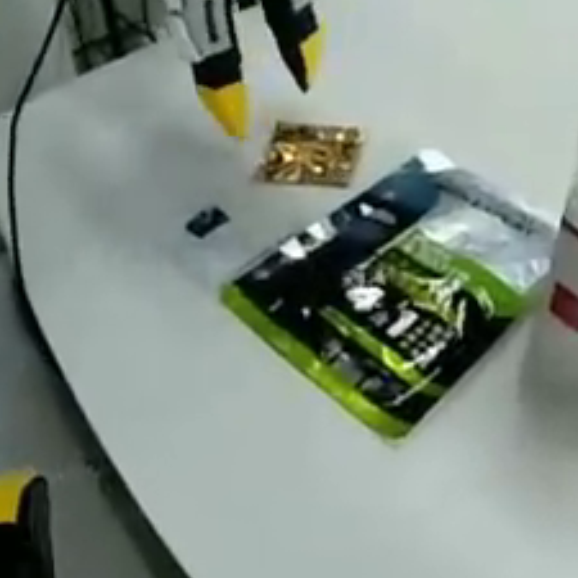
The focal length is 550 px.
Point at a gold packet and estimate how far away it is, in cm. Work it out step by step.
Location: (314, 155)
Endpoints: (266, 152), (359, 157)
Span in the image = sqrt((359 - 266)**2 + (157 - 152)**2) = 93 px
True span ~ 6.1 cm
Depth = focal length * true span / span in the image = 550 * 6.1 / 93 = 36.1 cm
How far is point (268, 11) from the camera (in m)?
0.33
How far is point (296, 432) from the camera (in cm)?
20.2
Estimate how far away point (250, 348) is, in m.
0.23
